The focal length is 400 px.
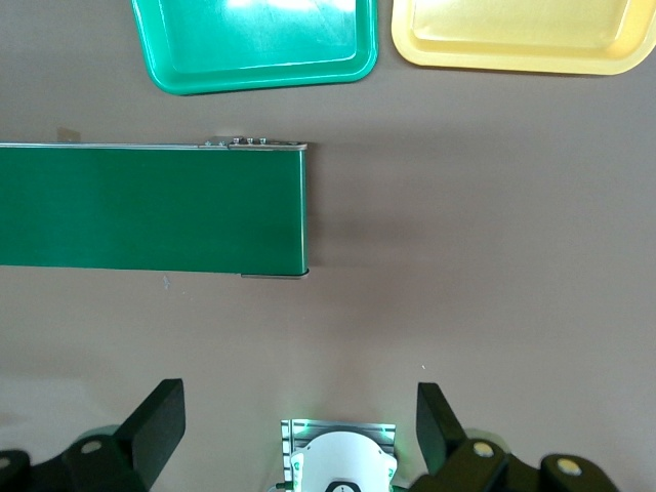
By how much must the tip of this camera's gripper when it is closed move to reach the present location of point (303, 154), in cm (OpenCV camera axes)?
(-1.8, -16.0, 26.2)

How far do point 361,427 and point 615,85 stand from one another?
61.4cm

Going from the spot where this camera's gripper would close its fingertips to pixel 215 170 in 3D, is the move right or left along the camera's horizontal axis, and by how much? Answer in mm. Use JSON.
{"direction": "left", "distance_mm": 114}

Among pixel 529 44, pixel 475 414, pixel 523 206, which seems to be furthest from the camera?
pixel 475 414

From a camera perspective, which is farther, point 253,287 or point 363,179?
point 253,287

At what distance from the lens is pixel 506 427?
663 millimetres

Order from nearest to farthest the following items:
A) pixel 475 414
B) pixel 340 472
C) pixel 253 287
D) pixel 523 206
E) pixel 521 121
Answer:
pixel 521 121, pixel 523 206, pixel 253 287, pixel 340 472, pixel 475 414

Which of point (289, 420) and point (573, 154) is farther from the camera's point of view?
point (289, 420)

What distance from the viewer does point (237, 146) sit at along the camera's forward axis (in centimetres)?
42.1

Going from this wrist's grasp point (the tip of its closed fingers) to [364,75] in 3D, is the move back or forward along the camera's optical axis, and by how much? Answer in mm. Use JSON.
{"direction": "forward", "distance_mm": 264}

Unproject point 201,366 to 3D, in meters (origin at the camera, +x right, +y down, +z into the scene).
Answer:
(-0.211, 0.194, 0.645)

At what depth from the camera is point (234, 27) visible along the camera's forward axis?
0.431 meters

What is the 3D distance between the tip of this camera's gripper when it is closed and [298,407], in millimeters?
551

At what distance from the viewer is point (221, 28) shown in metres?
0.432

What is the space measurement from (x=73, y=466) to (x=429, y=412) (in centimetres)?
10.1

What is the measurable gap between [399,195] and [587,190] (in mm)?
231

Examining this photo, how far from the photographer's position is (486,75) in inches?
17.20

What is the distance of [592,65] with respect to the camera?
0.407 m

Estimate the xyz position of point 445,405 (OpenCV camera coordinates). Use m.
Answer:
(0.038, 0.052, 0.129)

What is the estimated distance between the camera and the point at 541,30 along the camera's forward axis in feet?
1.359

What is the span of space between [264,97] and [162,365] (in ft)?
1.506

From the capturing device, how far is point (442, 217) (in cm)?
51.1

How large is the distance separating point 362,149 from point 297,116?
8.6cm

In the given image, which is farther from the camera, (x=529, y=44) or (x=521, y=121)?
(x=521, y=121)

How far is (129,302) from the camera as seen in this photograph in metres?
0.599

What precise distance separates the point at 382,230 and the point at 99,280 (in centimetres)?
42.2

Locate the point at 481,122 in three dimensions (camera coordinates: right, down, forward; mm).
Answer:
(175, -146, 459)
